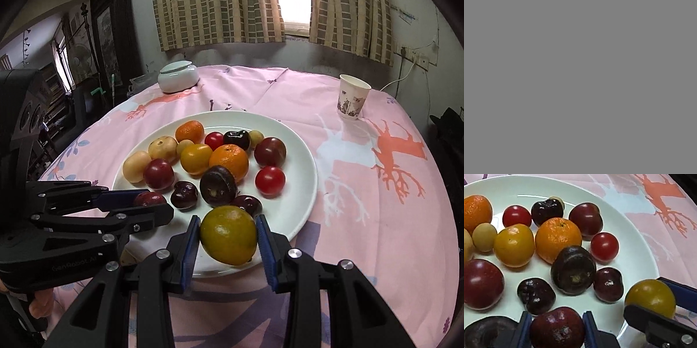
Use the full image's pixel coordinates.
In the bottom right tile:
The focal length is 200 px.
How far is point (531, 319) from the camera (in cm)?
11.6
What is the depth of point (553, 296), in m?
0.163
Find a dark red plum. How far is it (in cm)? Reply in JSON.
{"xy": [558, 334], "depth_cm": 10.4}
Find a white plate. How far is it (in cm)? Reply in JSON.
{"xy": [634, 242], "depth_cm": 22.2}
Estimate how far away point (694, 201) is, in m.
0.840
